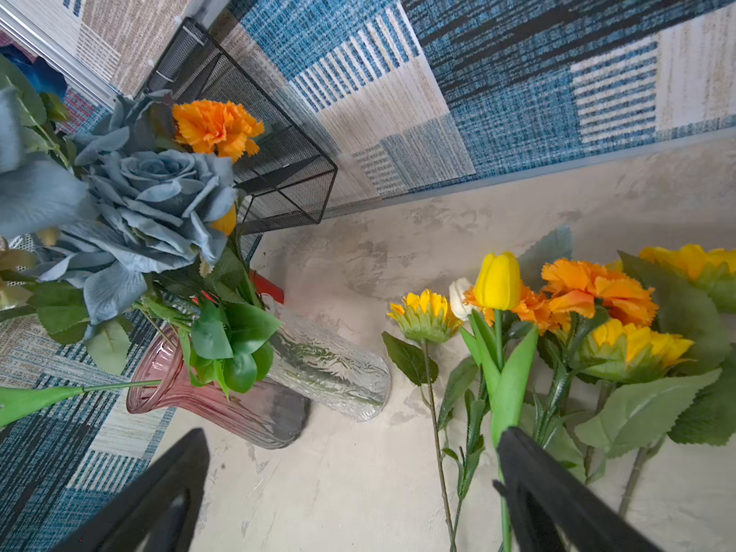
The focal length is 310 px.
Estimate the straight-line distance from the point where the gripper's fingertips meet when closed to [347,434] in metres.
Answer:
0.351

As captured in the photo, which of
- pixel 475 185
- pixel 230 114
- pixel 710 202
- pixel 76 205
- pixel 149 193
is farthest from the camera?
pixel 475 185

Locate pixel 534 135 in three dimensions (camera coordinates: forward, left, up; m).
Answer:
(0.431, -0.225, 0.178)

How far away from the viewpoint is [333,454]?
411 millimetres

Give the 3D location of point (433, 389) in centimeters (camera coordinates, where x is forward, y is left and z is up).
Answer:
(37.5, -7.7, -12.6)

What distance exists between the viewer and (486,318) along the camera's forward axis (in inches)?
11.99

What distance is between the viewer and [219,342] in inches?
9.17

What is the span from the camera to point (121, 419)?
0.679 m

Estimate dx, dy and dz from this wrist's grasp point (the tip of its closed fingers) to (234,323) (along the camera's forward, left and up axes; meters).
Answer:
(0.160, 0.109, 0.013)

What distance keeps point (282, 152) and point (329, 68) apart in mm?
210

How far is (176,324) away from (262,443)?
25.7 cm

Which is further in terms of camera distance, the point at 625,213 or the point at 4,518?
the point at 4,518

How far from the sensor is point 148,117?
21.4cm

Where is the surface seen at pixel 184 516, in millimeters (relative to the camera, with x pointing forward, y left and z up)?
(82, 50, -61)

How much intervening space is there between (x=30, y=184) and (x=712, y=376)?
0.390 meters

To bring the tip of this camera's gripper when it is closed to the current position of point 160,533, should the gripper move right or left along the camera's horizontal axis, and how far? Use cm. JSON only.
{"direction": "left", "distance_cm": 5.0}

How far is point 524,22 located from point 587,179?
0.183m

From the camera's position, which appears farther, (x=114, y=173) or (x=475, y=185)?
(x=475, y=185)

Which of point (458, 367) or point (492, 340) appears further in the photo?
point (458, 367)

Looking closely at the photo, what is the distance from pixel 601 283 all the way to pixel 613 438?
107 mm

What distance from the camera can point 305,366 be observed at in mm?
322

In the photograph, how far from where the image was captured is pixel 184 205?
0.638 feet

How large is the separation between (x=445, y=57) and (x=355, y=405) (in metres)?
0.414

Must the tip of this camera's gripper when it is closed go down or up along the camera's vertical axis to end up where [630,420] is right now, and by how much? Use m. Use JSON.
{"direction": "down", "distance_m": 0.046}

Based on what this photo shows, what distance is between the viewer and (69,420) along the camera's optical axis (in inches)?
24.18

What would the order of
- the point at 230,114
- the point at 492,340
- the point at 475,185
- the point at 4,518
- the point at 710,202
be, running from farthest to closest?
1. the point at 4,518
2. the point at 475,185
3. the point at 710,202
4. the point at 492,340
5. the point at 230,114

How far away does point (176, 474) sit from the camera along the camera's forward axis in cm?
7.8
